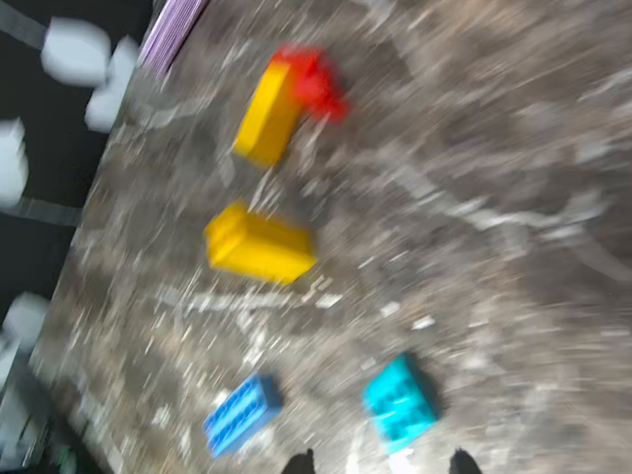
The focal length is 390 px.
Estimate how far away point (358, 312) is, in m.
0.30
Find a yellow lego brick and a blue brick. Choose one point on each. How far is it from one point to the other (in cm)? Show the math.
Yellow lego brick: pixel (257, 247), depth ≈ 28.5 cm
Blue brick: pixel (253, 404), depth ≈ 30.8 cm
Offset across the image ≈ 11.6 cm
Depth offset = 30.8 - 28.5 = 2.3 cm
Straight-line distance = sqrt(offset across the image^2 + depth offset^2) = sqrt(11.6^2 + 2.3^2) = 11.8 cm
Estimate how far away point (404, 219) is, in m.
0.29
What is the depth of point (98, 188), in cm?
61.7
